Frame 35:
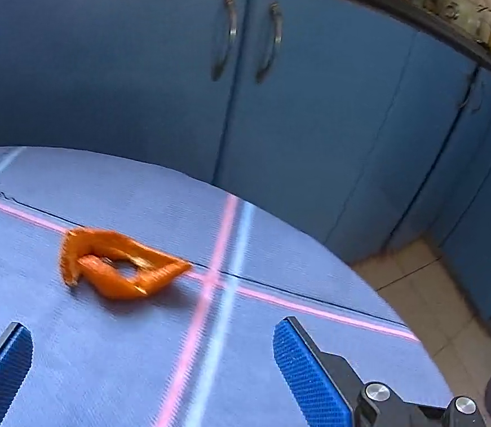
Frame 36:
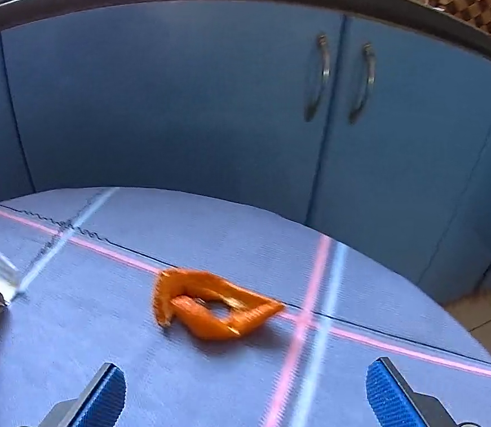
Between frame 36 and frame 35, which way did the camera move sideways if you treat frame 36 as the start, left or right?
right
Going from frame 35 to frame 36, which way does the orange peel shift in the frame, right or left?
right
